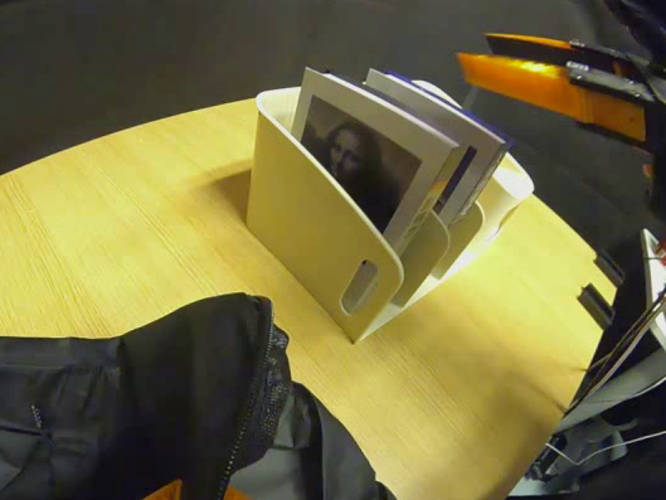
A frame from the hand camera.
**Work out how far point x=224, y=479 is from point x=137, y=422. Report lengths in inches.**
7.7 in.

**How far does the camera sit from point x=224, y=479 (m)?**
0.106 m.

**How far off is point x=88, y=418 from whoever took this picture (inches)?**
9.5 in.

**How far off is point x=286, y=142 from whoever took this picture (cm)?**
36.5 cm.

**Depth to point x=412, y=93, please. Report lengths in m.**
0.391 m.

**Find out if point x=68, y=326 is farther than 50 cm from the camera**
No.

